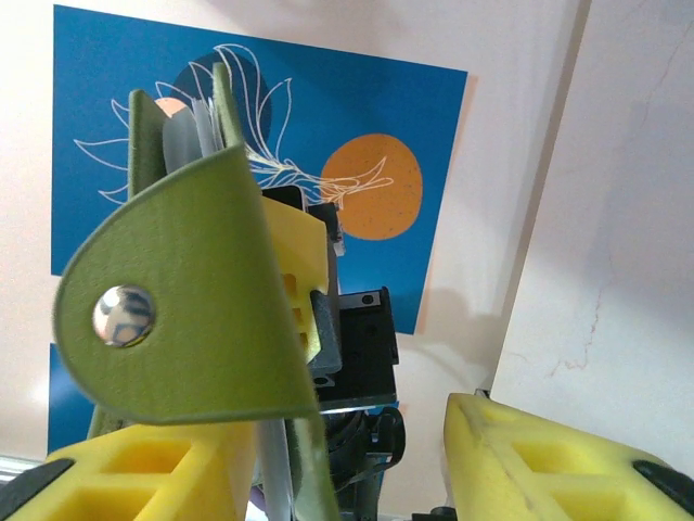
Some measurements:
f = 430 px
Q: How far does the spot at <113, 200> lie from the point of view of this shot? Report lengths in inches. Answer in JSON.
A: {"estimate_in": 26.3}
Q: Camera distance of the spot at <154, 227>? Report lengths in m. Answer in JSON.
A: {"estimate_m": 0.063}
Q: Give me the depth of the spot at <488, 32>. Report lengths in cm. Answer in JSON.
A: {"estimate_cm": 60.4}
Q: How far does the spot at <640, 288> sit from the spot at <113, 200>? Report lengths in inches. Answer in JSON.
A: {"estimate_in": 27.6}
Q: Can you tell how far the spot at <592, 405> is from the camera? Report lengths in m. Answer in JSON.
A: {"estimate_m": 0.412}
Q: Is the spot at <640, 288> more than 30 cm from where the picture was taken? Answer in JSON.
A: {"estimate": true}
